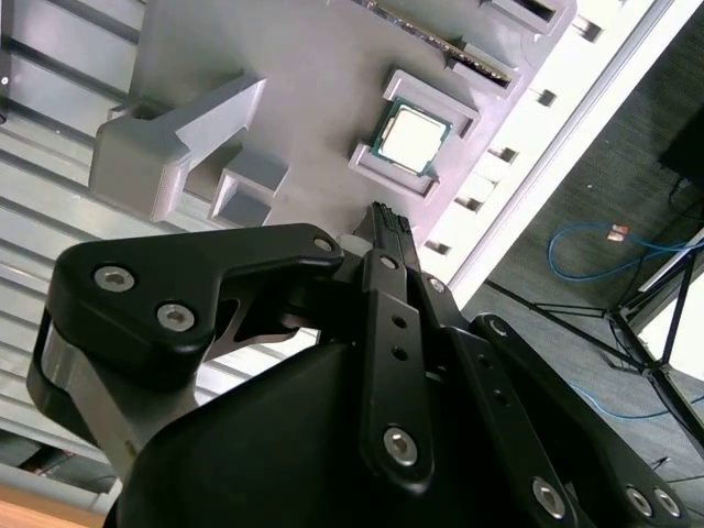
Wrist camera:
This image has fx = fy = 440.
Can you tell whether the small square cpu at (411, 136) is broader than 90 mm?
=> no
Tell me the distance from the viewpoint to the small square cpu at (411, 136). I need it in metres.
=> 0.260 m
